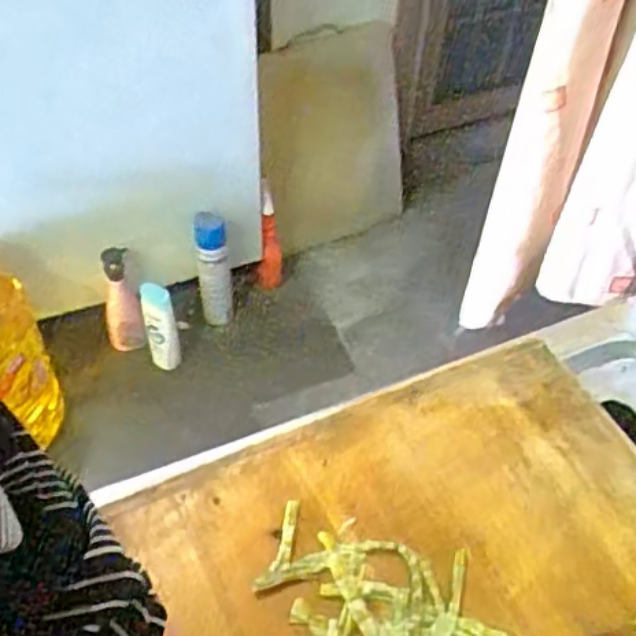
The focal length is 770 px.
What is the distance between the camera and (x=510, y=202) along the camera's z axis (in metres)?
1.194

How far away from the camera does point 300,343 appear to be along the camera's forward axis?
1549mm

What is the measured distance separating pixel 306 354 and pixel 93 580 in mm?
1276

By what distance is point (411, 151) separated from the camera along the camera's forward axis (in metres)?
1.625

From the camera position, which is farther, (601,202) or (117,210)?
(117,210)

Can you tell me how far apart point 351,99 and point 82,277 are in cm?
58.9

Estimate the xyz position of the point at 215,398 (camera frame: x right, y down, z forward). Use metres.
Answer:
(-0.209, 0.164, 1.578)

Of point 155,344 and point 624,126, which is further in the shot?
point 155,344

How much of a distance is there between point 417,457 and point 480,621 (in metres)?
0.121

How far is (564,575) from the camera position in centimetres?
50.7

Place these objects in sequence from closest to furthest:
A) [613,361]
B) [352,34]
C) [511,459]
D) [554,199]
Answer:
[511,459], [613,361], [554,199], [352,34]

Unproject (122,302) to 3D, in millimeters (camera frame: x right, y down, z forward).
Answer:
(-368, -30, 1449)

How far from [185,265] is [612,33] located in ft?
2.795

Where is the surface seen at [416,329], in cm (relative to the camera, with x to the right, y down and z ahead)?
(19.2, 2.3, 151.4)

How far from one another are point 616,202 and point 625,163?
0.055m

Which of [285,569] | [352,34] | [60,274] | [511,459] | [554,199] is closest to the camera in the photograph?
[285,569]

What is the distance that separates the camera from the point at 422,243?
5.034 feet

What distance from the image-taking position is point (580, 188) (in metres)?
1.094

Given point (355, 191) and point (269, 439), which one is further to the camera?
point (355, 191)

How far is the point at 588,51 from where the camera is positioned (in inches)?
38.61

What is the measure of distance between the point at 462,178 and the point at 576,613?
118.0 centimetres

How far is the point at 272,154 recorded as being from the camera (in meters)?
1.508

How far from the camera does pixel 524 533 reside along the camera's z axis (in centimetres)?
52.4
